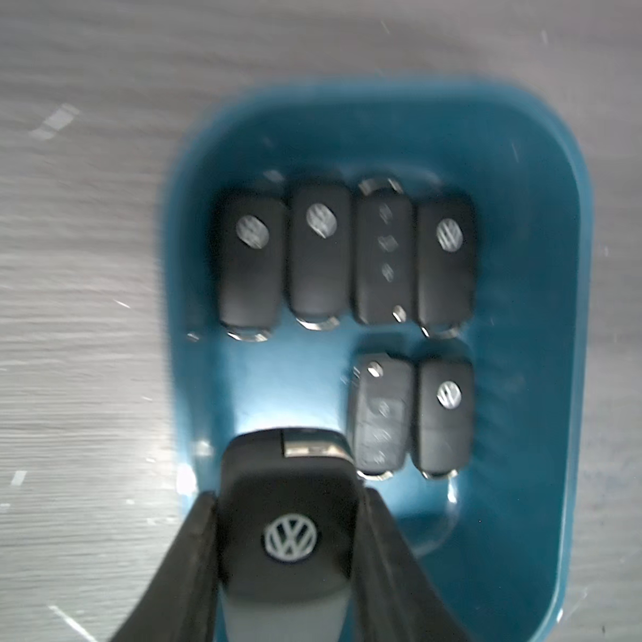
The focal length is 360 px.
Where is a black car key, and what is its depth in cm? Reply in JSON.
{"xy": [444, 424], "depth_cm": 18.8}
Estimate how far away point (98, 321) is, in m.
0.186
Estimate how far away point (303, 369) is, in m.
0.197
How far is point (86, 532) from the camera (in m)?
0.201
